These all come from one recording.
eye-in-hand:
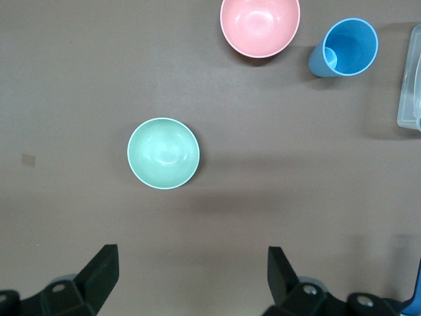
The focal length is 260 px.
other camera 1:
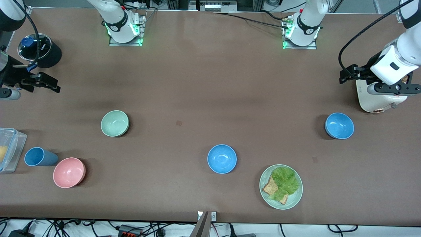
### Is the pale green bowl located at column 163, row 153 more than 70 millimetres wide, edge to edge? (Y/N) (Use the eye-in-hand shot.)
Y

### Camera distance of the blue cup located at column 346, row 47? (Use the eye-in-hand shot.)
approx. 444 millimetres

